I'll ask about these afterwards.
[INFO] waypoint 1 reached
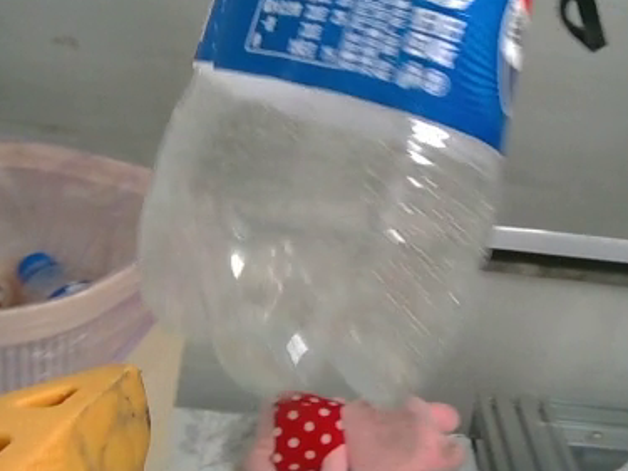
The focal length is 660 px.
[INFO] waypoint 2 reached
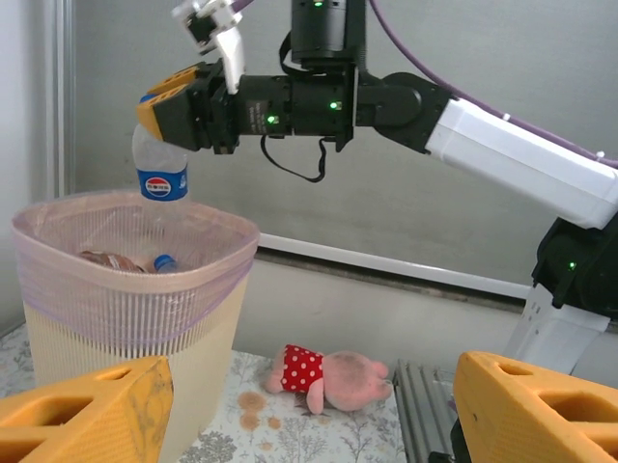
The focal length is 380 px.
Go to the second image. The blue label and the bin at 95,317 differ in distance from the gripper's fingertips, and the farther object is the blue label.
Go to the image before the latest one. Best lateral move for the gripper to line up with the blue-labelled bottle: left.
